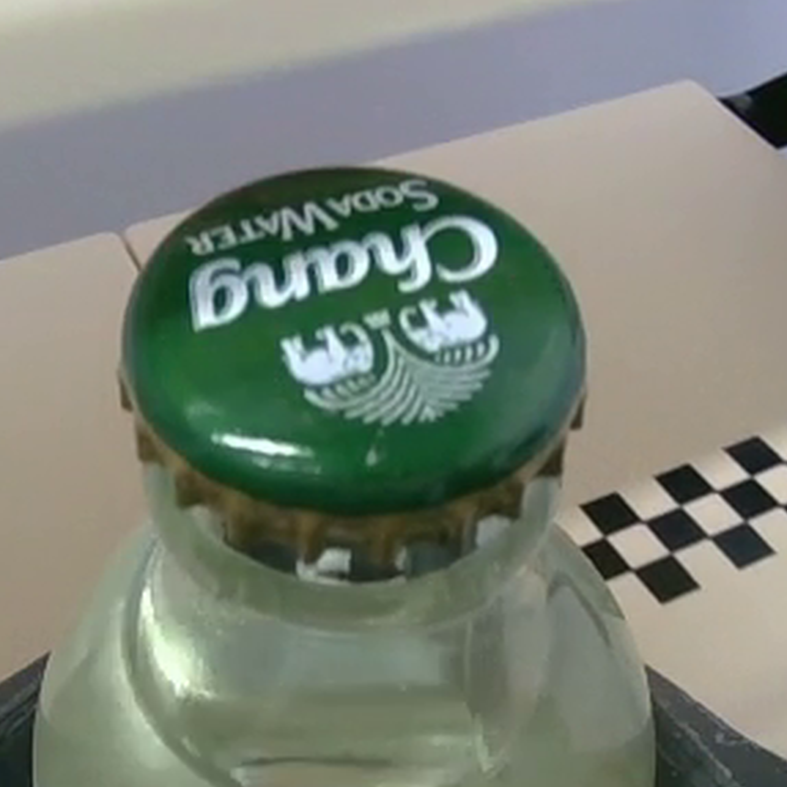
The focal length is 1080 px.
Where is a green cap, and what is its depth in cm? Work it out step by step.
Location: (355, 338)
Edges: (124, 357), (582, 357)
Span in pixels = 582 − 124 = 458 px
Actual span ≈ 2.6 cm
Distance from the camera = focal length × actual span / span in pixels = 1080 × 2.6 / 458 = 6.1 cm
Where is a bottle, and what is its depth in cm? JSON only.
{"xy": [346, 749], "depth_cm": 8.1}
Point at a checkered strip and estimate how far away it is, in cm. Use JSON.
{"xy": [714, 516], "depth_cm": 28.1}
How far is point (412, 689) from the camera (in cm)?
7.8
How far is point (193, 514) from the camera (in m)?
0.062
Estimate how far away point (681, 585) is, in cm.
26.6
